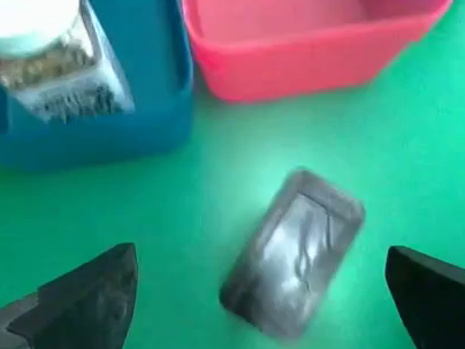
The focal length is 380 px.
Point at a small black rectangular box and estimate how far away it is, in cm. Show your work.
Pixel: (295, 268)
Edge pixels: (252, 325), (336, 189)
Size in the image = √((336 - 252)² + (325 - 189)²) = 160 px
True size ≈ 5.6 cm
Distance from the camera = focal length × true size / size in the image = 380 × 5.6 / 160 = 13.3 cm
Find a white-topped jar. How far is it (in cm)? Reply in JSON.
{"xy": [30, 44], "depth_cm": 12.7}
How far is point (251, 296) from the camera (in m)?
0.127
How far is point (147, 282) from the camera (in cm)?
20.8
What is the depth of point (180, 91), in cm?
23.0
